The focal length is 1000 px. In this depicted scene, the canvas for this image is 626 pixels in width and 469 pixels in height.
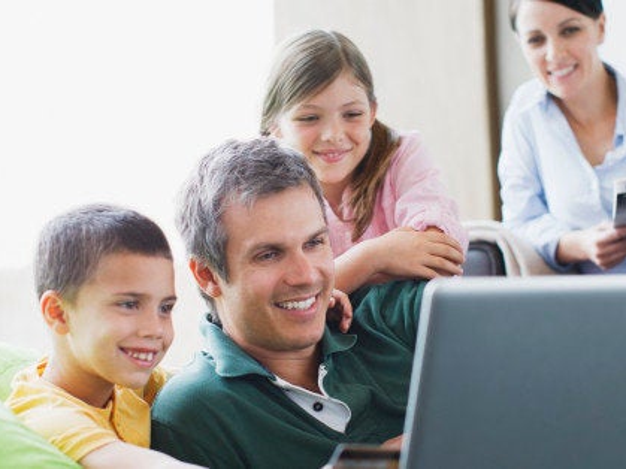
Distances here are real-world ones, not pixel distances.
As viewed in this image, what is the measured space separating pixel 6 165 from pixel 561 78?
5.11 ft

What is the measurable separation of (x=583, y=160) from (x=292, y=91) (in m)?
0.89

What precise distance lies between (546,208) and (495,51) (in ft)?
4.15

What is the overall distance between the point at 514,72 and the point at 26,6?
5.45 ft

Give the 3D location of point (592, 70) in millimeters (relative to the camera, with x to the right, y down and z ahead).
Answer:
(668, -391, 2361)

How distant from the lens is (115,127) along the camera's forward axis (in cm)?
311

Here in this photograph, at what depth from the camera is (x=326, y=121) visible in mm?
1760

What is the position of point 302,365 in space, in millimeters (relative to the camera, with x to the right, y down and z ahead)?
(-14, 179, 1363)

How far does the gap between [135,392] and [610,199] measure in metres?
1.37

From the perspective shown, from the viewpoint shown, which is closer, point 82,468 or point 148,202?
point 82,468

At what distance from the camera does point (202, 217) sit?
131cm

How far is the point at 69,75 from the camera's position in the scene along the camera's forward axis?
3.00m

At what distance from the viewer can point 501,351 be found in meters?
0.76

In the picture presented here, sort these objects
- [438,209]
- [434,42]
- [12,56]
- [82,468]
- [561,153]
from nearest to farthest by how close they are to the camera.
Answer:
[82,468]
[438,209]
[561,153]
[12,56]
[434,42]

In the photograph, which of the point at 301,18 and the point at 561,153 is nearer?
the point at 561,153

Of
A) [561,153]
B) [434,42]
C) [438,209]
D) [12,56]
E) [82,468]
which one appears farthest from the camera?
[434,42]

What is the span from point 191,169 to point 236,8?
7.58 ft

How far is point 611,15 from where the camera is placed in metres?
3.30

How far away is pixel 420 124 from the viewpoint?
3.59 meters

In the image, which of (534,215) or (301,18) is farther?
(301,18)

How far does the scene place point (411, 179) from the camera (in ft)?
5.94

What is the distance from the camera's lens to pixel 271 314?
1283 millimetres

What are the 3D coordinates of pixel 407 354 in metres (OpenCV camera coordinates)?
(0.13, 0.17, 1.42)
